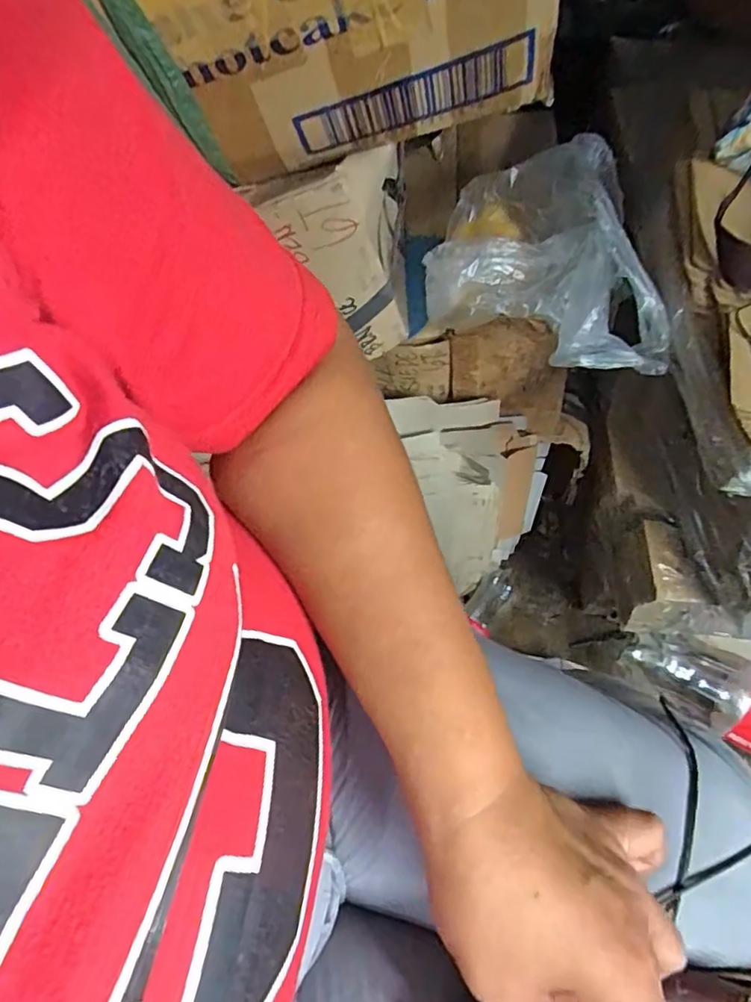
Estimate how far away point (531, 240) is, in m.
0.412
